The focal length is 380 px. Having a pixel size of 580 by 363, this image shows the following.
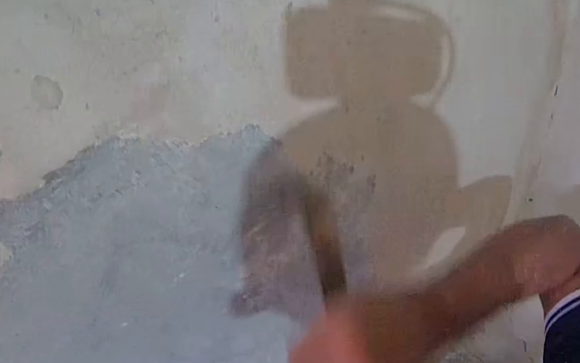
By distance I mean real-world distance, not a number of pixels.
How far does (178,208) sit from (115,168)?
51mm

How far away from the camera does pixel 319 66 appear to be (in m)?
0.22

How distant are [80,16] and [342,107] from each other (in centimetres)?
17.3

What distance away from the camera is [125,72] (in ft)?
0.52

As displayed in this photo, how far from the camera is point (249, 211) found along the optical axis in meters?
0.26

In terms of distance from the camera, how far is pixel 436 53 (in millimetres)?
277

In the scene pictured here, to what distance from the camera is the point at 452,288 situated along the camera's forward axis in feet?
0.89

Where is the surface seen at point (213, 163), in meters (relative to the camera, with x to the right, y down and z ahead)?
(-0.045, -0.010, 0.218)

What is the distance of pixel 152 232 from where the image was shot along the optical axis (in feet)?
0.73

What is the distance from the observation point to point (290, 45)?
0.20m

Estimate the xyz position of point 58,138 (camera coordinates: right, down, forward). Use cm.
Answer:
(-11.1, -1.7, 15.7)

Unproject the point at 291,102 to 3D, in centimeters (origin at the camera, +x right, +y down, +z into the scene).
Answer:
(0.1, -4.7, 22.5)

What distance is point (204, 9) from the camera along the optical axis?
16.2 centimetres

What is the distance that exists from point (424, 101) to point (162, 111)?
0.715 ft

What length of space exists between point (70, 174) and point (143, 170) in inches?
1.60

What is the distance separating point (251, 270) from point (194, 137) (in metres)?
0.14

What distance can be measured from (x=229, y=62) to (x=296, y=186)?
11.3cm

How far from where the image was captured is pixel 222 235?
0.26 metres
